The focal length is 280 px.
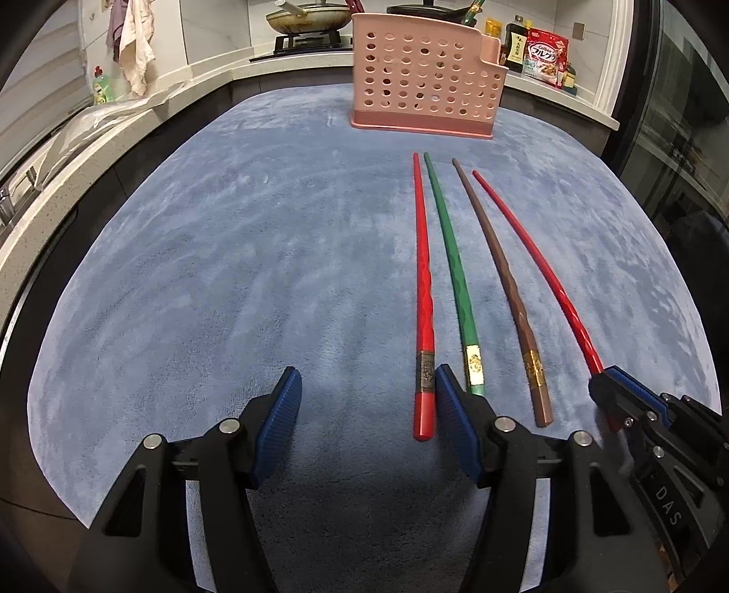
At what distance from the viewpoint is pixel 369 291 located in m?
0.150

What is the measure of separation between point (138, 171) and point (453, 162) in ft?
1.654

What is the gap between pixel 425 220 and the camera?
18.6 cm

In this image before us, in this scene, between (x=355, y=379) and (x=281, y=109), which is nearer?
(x=355, y=379)

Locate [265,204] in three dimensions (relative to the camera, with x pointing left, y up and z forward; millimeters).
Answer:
(74, 69, 194)

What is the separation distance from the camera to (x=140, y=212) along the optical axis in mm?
200

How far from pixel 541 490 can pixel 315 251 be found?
0.590 feet

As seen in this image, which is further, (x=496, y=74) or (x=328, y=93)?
(x=328, y=93)

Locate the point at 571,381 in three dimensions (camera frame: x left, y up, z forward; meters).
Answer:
(-0.115, -0.047, 0.120)

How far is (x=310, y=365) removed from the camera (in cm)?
12.5

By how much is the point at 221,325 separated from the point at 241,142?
250mm

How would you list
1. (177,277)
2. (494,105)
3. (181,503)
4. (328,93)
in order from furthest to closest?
(328,93), (494,105), (177,277), (181,503)

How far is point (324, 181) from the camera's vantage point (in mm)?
213

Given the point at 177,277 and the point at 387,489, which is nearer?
the point at 387,489

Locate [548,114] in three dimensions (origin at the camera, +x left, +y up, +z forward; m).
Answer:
(-0.602, 0.597, 0.631)

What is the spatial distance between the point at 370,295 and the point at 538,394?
102 mm

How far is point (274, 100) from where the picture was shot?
391mm

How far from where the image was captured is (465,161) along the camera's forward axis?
0.250 meters

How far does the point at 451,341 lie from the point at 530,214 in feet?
0.502

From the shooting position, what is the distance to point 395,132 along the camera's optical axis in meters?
0.288

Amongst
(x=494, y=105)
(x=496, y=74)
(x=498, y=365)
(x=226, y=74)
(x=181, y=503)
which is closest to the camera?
(x=181, y=503)

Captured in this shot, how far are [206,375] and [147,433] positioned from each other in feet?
0.160

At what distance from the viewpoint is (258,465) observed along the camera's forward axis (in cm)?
6.3
